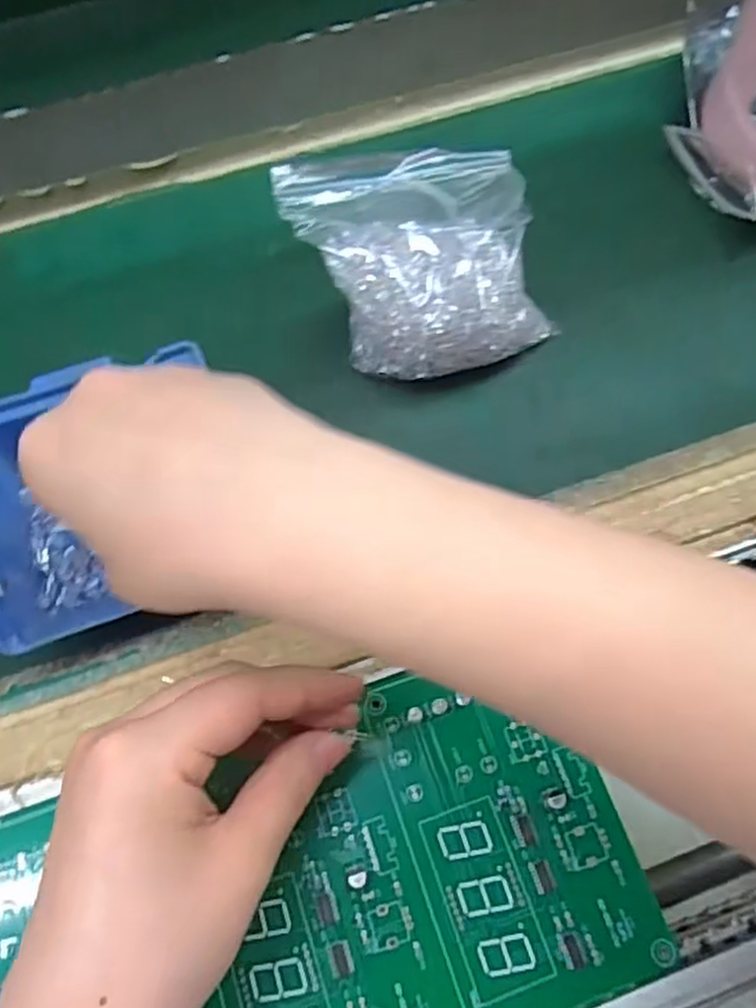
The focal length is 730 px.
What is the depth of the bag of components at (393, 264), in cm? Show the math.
Edge pixels: (278, 212), (530, 212)
True size ≈ 11.2 cm
Size in pixels = 530 − 278 = 252 px
Distance = focal length × true size ÷ size in pixels = 730 × 11.2 ÷ 252 = 32.4 cm
